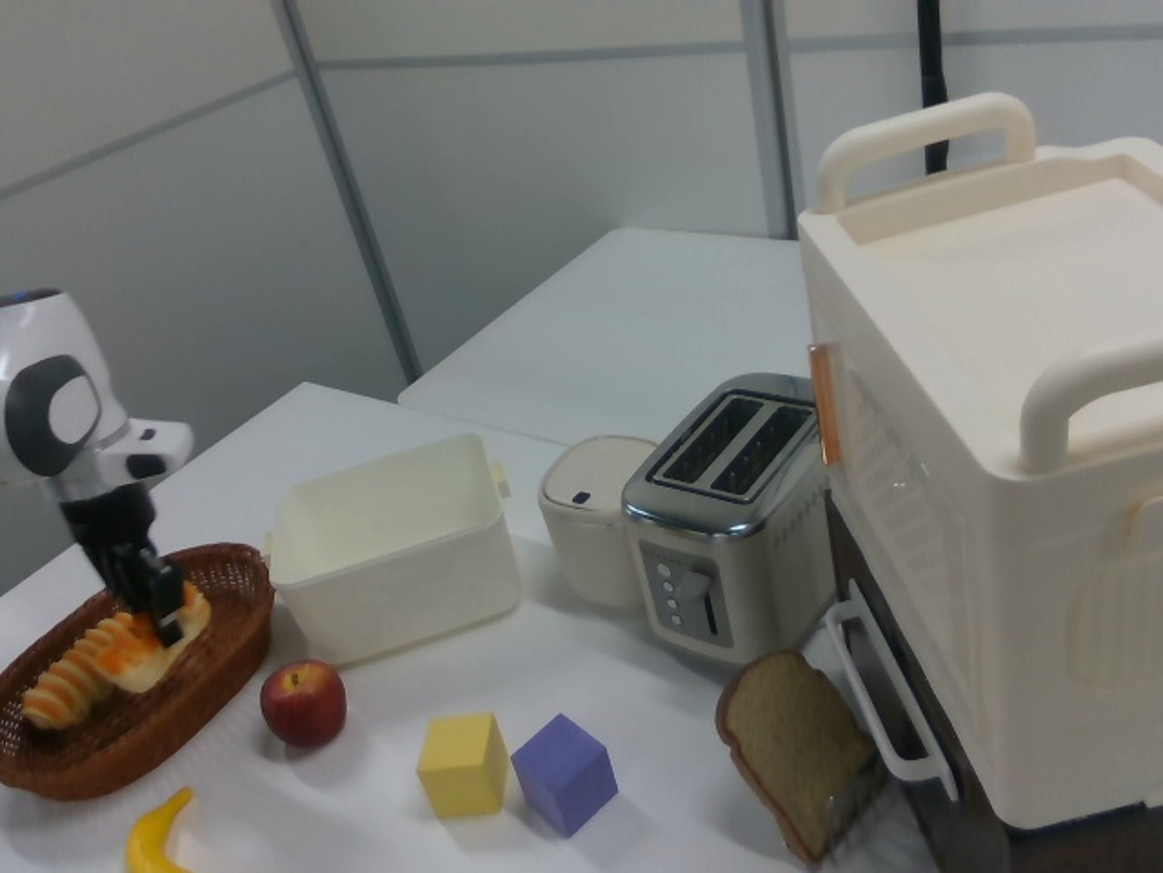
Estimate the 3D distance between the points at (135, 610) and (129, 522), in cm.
12.2
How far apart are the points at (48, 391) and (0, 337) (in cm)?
6.9
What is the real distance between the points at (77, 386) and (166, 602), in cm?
24.7
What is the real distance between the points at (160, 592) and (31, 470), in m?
0.20
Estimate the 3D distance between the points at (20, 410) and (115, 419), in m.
0.13
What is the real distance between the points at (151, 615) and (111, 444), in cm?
18.2
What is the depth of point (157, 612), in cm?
103.5
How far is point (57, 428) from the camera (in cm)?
86.4
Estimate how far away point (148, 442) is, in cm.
98.0
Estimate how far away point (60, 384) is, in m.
0.87
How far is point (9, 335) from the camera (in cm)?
88.3
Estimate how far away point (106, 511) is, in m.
0.99
